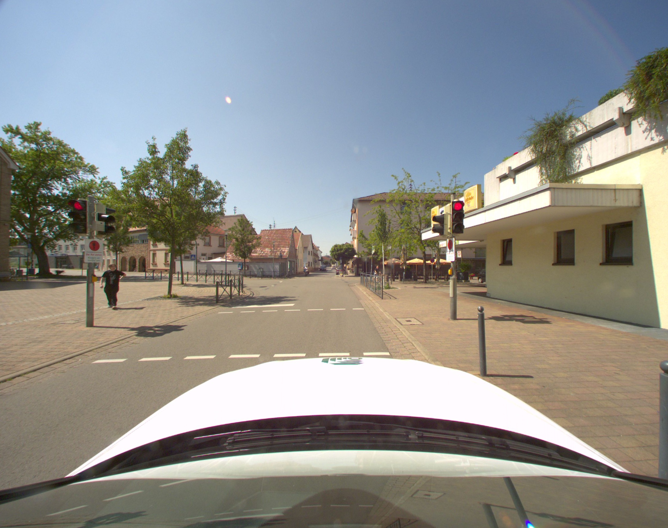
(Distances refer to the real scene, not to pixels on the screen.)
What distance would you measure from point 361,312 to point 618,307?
626 centimetres

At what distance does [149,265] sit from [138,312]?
43198 mm

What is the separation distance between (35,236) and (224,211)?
29.0m

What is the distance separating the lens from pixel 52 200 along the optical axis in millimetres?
25970

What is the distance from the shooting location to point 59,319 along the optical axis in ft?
23.8

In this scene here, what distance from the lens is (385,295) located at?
1184 cm

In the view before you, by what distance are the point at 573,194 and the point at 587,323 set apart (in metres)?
2.87

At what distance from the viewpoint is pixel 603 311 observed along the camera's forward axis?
20.3 feet

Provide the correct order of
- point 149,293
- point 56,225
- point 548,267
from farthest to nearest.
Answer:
point 56,225, point 149,293, point 548,267

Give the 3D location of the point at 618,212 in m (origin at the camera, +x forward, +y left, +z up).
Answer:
(5.99, -6.70, 1.19)

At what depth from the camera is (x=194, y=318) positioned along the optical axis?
7518 millimetres

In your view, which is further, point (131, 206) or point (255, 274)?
point (255, 274)

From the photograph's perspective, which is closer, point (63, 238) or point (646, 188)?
point (646, 188)

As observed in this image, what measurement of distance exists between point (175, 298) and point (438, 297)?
39.7 ft

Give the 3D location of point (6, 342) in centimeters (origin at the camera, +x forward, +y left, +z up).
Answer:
(495, 657, -157)

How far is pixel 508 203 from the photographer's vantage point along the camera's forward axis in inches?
265

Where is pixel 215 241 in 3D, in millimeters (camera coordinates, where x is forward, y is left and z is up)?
(46367, 22821, 3764)

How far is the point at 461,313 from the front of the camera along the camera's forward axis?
23.1 feet

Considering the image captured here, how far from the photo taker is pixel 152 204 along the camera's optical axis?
10633mm

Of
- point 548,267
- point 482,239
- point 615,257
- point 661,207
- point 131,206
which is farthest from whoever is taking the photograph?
point 482,239

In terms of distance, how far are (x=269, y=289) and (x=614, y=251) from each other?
16483 millimetres

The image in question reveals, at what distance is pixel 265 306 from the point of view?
962 cm

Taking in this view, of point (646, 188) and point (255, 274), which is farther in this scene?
point (255, 274)
